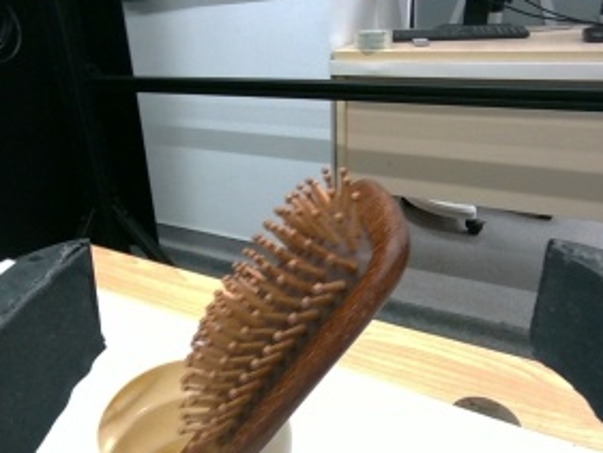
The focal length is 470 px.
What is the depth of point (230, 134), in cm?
154.8
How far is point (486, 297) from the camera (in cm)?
144.9
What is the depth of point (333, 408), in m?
0.34
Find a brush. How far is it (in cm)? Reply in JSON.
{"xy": [299, 299], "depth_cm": 15.9}
